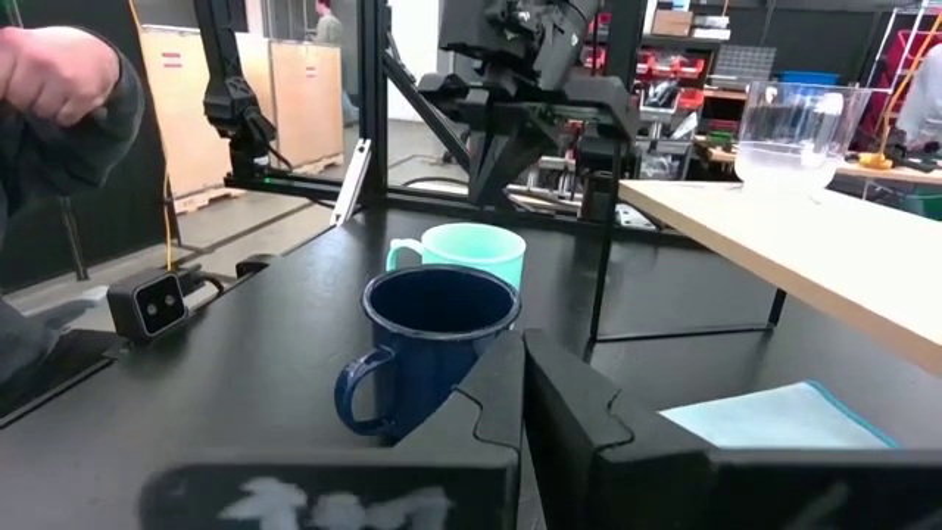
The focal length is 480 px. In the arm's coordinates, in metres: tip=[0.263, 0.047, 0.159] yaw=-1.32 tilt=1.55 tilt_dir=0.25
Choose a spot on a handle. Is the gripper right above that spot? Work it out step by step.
Handle: pixel (361, 367)
Going straight down, the gripper lands: below the picture
Offset right in the picture ≈ -0.069 m
Offset up in the picture ≈ 0.138 m
Picture right, in the arm's axes = (cos(yaw), sin(yaw)) = (cos(-1.32), sin(-1.32)) = (0.248, -0.969)
Picture up, in the arm's axes = (-sin(yaw), cos(yaw)) = (0.969, 0.248)
Move = offset right * picture right + offset up * picture up = -0.069 * (0.248, -0.969) + 0.138 * (0.969, 0.248) = (0.117, 0.101) m
New position = tip + move = (0.263, 0.047) + (0.117, 0.101) = (0.380, 0.148) m
Distance to move = sqrt(0.117^2 + 0.101^2) = 0.155 m
Lined up (within 0.02 m)? 0.155 >= 0.02, so no
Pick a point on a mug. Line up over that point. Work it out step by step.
Mug: pixel (439, 308)
Going straight down, the gripper lands: below the picture
Offset right in the picture ≈ -0.030 m
Offset up in the picture ≈ 0.223 m
Picture right, in the arm's axes = (cos(yaw), sin(yaw)) = (cos(-1.32), sin(-1.32)) = (0.248, -0.969)
Picture up, in the arm's axes = (-sin(yaw), cos(yaw)) = (0.969, 0.248)
Move = offset right * picture right + offset up * picture up = -0.030 * (0.248, -0.969) + 0.223 * (0.969, 0.248) = (0.209, 0.084) m
New position = tip + move = (0.263, 0.047) + (0.209, 0.084) = (0.472, 0.131) m
Distance to move = sqrt(0.209^2 + 0.084^2) = 0.225 m
Lined up to begin with (within 0.02 m)? 0.225 >= 0.02, so no
